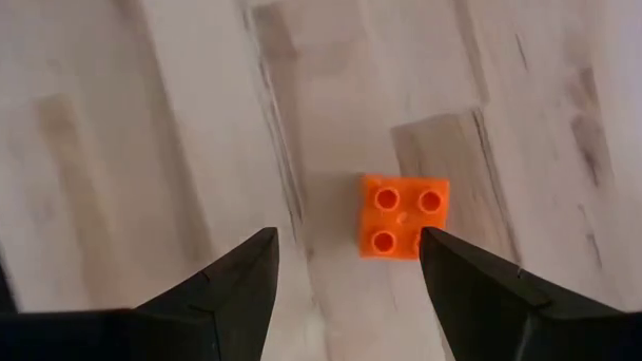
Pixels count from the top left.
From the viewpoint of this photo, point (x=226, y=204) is 0.149 meters away.
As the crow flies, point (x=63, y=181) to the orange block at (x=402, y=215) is 0.146 meters.
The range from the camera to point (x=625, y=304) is 0.150 meters.
